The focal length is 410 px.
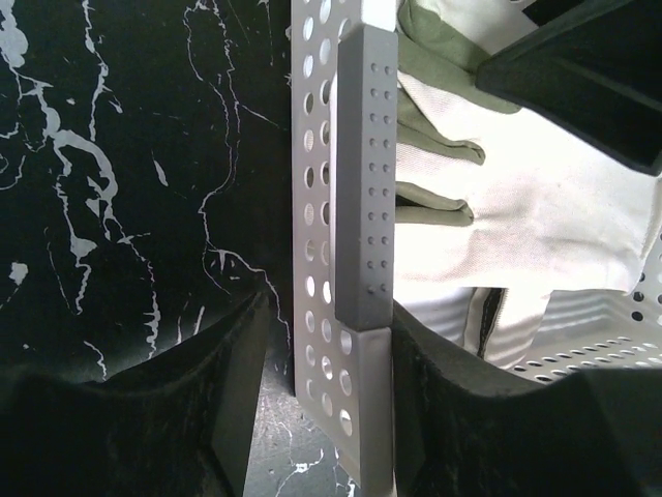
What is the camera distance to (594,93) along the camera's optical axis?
0.488 ft

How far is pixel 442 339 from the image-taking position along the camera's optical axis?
0.099 meters

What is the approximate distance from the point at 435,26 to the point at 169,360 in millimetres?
163

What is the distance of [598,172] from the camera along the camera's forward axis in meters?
0.256

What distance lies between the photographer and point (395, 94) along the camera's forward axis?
0.361 feet

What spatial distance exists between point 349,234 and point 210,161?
0.276 ft

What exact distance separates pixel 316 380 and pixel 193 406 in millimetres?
99

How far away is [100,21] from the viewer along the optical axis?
0.147 m

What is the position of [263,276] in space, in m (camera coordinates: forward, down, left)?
(0.182, 0.011, 0.027)

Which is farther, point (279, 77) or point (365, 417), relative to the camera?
point (279, 77)

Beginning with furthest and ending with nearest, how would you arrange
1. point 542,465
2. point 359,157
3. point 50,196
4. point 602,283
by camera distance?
point 602,283
point 50,196
point 359,157
point 542,465

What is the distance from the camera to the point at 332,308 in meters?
0.142

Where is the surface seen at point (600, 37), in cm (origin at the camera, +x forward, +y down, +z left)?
(13.6, -7.3, -9.4)

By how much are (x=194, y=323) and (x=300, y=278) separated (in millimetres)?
48

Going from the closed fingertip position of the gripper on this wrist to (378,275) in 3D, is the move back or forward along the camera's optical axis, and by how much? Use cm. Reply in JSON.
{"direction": "back", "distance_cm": 4.0}

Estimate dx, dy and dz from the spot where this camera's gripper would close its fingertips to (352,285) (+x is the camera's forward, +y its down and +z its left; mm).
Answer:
(-38, -10, -9)

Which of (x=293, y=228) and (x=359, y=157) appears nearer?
(x=359, y=157)

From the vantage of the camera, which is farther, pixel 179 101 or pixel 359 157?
pixel 179 101

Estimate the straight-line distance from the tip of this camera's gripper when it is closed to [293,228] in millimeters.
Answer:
44

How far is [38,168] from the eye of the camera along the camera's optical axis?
140 mm

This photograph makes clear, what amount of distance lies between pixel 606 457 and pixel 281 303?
0.160 m

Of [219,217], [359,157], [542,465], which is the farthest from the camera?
[219,217]

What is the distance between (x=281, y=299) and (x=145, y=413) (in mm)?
138

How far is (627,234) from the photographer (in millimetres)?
272

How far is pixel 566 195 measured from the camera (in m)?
0.248

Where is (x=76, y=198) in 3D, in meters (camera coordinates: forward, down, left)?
(0.146, -0.020, 0.090)

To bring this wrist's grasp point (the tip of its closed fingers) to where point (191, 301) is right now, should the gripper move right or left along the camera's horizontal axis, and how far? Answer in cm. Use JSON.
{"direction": "left", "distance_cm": 5.3}
